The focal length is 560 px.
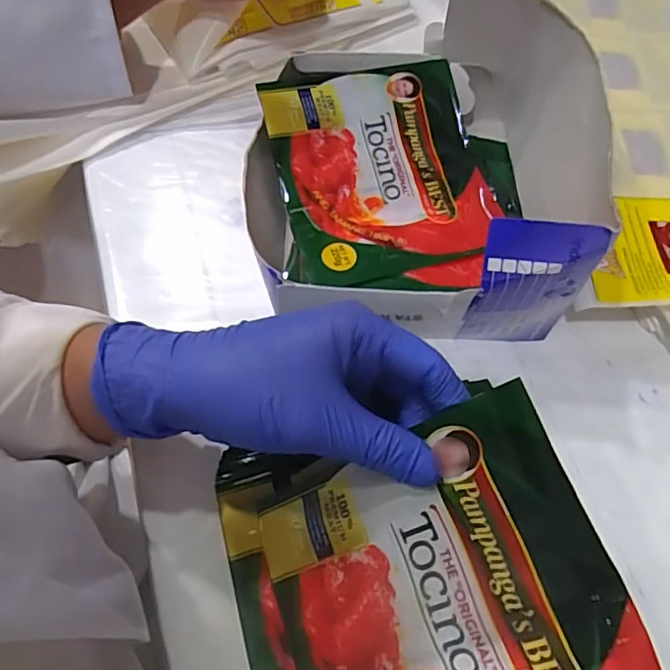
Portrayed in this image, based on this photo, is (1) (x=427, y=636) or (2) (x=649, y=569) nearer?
(1) (x=427, y=636)

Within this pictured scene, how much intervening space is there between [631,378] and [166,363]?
0.28 meters

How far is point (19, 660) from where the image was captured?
0.643ft

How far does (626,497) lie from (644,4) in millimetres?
403

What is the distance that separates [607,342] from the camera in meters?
0.36

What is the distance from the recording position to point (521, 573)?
0.21 meters

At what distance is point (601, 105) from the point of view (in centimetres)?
31.0

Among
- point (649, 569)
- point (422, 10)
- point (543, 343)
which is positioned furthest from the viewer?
point (422, 10)

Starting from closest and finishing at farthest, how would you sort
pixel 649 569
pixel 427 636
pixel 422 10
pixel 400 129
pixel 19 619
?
1. pixel 19 619
2. pixel 427 636
3. pixel 649 569
4. pixel 400 129
5. pixel 422 10

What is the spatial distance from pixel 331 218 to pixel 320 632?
0.789 ft

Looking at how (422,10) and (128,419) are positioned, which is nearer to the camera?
(128,419)

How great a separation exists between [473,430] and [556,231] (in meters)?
0.12

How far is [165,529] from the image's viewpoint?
0.994ft

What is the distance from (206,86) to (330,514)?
0.36 meters

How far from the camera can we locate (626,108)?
398 millimetres

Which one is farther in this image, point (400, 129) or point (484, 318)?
point (400, 129)

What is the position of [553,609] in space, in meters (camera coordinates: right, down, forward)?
(0.079, 0.099, 0.204)

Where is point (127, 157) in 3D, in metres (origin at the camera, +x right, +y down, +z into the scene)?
(-0.155, -0.133, 0.416)

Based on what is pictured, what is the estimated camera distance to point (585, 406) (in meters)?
0.34

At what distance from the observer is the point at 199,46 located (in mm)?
434

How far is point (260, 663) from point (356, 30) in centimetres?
47.0

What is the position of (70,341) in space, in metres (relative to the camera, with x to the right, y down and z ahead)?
(-0.121, 0.002, 0.261)

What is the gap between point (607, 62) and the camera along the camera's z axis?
42.9 cm
